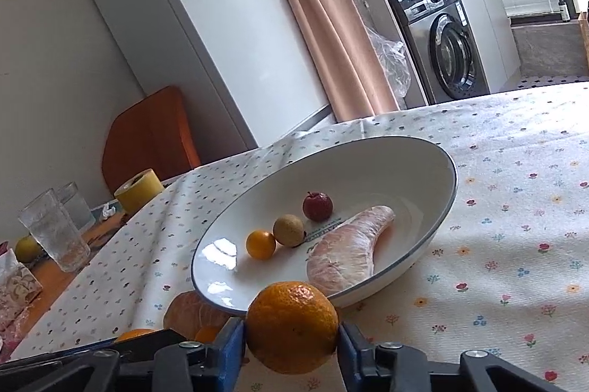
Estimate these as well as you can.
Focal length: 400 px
To pick up the brown round fruit at 288,230, how wide is it across in inches? Roughly is fine.
1

Camera-to-small red apple-like fruit at 316,207 range in inches? Roughly is fine.
13

Identify whichever of the small orange fruit at 261,245 and the peeled pomelo wedge at 348,250 lies farther from the camera.
small orange fruit

please estimate depth for the white floral tablecloth at 574,254
(Unit: inches) Roughly is fine.
7

If I'm looking through this camera, how far away is the brown round fruit at 288,230 in inches? Roughly is fine.
12

